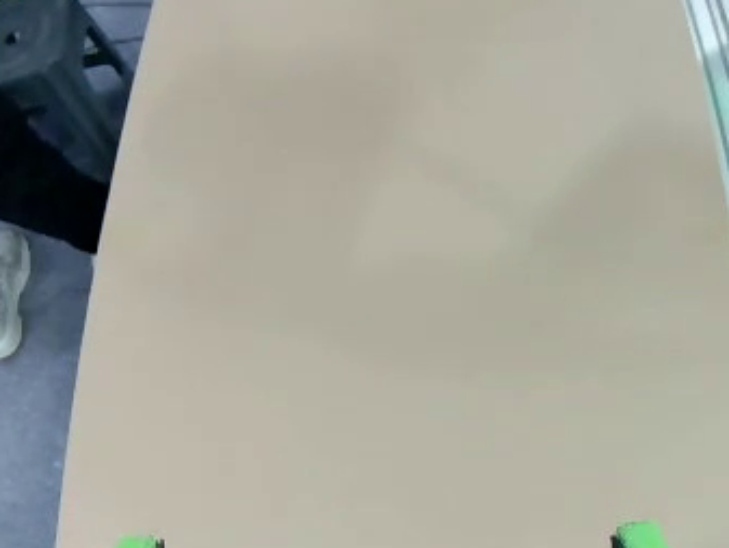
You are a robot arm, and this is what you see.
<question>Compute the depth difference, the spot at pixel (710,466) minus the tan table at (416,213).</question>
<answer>Around -11.7 cm, I think.</answer>
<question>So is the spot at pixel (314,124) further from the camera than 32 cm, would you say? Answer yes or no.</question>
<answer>Yes</answer>
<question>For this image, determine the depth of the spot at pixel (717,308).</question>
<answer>About 65.5 cm from the camera.</answer>
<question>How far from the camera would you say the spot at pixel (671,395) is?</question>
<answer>62.7 cm.</answer>
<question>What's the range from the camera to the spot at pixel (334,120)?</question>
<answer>Roughly 76.5 cm.</answer>
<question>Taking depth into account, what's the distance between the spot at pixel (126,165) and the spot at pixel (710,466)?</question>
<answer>Around 61.8 cm, point to point.</answer>
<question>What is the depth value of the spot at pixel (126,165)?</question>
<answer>Depth: 76.7 cm.</answer>
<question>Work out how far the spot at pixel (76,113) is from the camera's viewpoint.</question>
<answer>Roughly 158.8 cm from the viewpoint.</answer>
